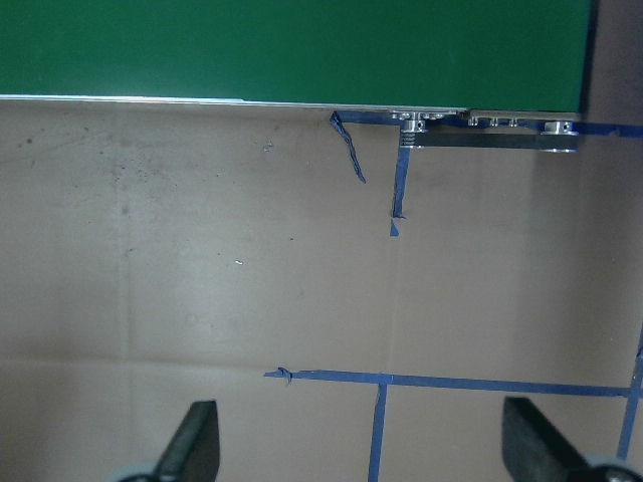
<question>Is point (x=252, y=229) nearer than 25 cm to the camera or not? Return a boolean.</question>
<answer>false</answer>
<question>How distant is point (x=252, y=229) from point (x=391, y=426)?</question>
<answer>23.3 cm</answer>
<question>Report the depth value at point (x=485, y=236).</question>
<answer>41.8 cm</answer>
<question>Judging from the image, how far is point (x=203, y=418) from point (x=324, y=452)?</question>
<answer>36.7 cm</answer>
<question>Point (x=388, y=435) closer than 30 cm to the lens? Return a boolean.</question>
<answer>false</answer>
